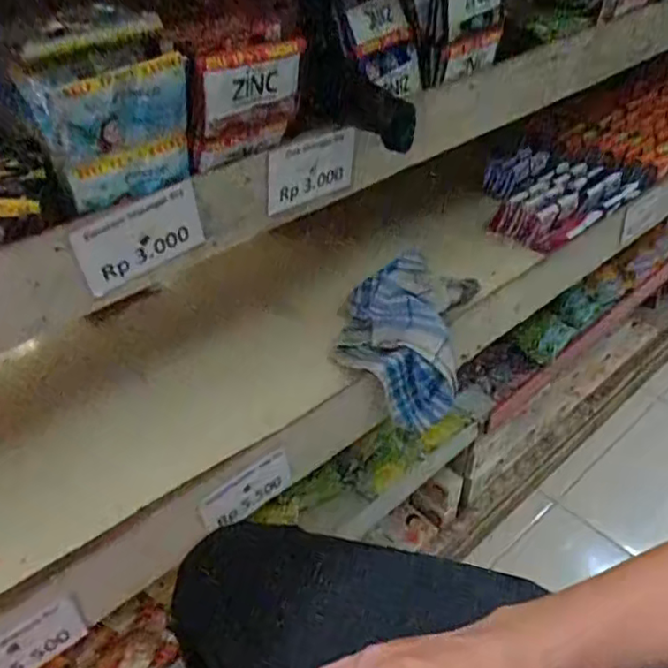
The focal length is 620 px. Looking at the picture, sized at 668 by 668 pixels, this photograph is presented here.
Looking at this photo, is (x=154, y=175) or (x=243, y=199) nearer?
(x=154, y=175)

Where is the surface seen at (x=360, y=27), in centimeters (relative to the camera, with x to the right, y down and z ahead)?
(2.4, -27.3, 55.5)

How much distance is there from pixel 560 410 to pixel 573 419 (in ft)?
0.16

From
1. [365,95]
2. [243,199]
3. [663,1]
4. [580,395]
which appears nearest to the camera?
[243,199]

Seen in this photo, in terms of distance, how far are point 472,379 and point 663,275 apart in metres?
0.55

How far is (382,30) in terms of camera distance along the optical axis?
57.5 centimetres

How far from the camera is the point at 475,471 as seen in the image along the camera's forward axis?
1054mm

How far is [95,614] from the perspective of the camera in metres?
0.53

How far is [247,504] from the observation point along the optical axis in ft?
2.00

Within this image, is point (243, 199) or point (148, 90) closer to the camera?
point (148, 90)

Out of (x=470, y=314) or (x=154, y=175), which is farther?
(x=470, y=314)

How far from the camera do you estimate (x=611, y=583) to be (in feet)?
1.24

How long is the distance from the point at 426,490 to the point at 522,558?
1.106ft

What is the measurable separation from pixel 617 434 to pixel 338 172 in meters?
1.10

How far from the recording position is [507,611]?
1.261 feet

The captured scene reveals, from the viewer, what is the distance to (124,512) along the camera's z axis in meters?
0.77

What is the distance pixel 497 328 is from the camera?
0.80 metres

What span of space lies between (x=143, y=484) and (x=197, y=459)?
0.238 ft

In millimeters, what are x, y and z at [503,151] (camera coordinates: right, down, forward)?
(266, -287, 977)

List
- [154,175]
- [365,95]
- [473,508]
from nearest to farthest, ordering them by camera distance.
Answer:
[154,175], [365,95], [473,508]

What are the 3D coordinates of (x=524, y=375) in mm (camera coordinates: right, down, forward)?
(308, 66, 1005)

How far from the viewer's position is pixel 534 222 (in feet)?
2.90

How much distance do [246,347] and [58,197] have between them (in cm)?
38.9
